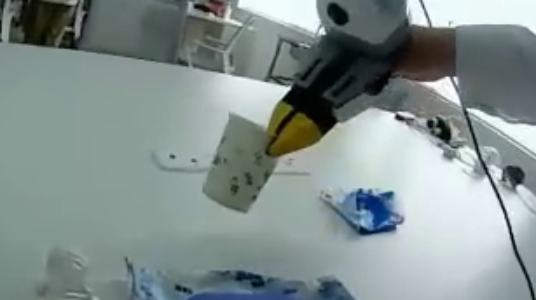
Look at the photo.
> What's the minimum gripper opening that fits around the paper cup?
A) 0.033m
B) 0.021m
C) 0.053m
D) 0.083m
C
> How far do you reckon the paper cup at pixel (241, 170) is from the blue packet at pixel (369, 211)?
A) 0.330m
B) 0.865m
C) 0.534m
A
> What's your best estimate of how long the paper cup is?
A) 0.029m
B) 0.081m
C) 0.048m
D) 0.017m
B
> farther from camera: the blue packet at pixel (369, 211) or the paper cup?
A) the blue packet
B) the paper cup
A
